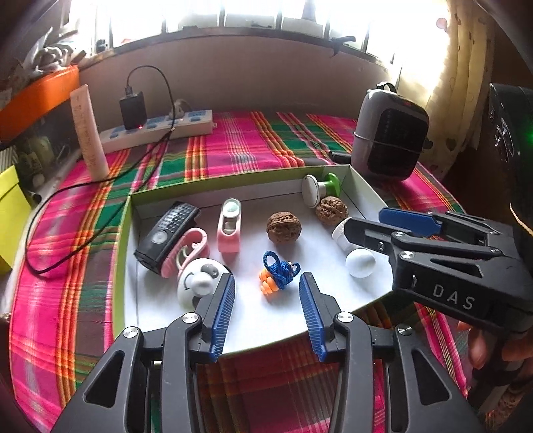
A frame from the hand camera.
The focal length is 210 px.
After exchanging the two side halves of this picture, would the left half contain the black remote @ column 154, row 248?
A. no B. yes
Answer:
A.
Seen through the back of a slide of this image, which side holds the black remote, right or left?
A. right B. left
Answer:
A.
